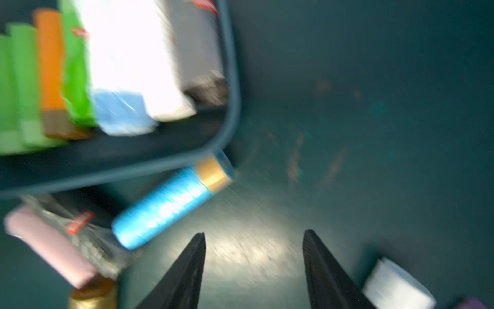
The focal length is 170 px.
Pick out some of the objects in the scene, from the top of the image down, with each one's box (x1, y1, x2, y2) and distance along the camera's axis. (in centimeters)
- green packet: [58, 0, 97, 126]; 19.1 cm
- gray packet: [163, 0, 228, 106]; 14.4 cm
- blue cylindrical tube: [112, 152, 233, 249]; 19.3 cm
- gray packet: [21, 190, 142, 280]; 21.0 cm

